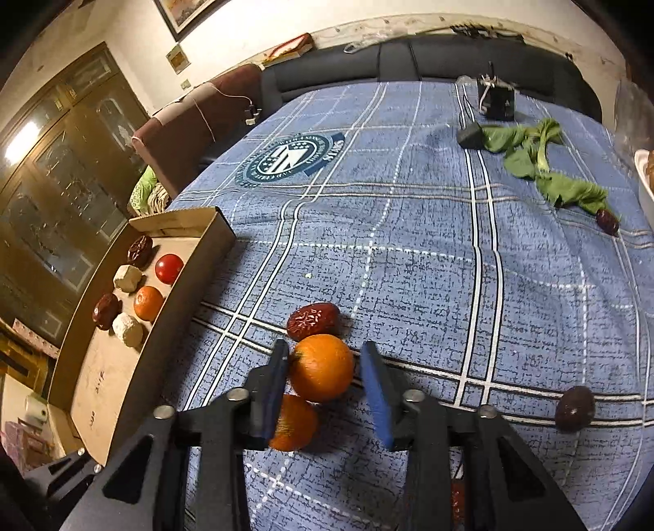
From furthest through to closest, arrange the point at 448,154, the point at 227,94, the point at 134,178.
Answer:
the point at 134,178, the point at 227,94, the point at 448,154

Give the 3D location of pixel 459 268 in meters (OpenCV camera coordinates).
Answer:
(0.083, -0.008, 0.137)

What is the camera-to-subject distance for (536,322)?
0.103 m

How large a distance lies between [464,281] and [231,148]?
1.420 ft

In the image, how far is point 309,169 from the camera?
26.5 cm

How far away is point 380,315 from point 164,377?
0.558 ft

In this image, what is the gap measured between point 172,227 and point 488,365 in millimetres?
321

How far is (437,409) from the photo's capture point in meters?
0.068

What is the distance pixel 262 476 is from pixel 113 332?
0.233 meters

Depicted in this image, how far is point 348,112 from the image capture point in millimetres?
346

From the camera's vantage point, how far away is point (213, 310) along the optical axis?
188 mm

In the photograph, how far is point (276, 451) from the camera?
115 mm

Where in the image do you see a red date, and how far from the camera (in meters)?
(312, 320), 0.138 meters

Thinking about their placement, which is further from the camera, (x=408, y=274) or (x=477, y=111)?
(x=477, y=111)

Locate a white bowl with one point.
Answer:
[646,183]

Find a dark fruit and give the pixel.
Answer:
(574,408)

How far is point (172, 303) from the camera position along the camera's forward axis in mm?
164

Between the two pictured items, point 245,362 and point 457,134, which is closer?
point 245,362

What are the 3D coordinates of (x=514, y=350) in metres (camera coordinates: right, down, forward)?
(0.104, 0.037, 0.104)

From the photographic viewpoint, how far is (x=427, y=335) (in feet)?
0.418
